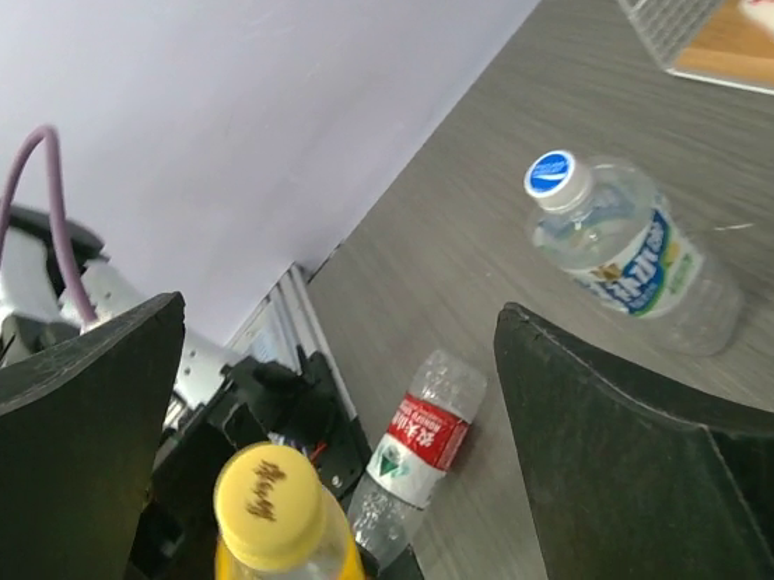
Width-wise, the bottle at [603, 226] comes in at 3 inches.
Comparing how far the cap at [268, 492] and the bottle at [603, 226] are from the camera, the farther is the bottle.
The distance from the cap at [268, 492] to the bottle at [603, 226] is 9 inches.
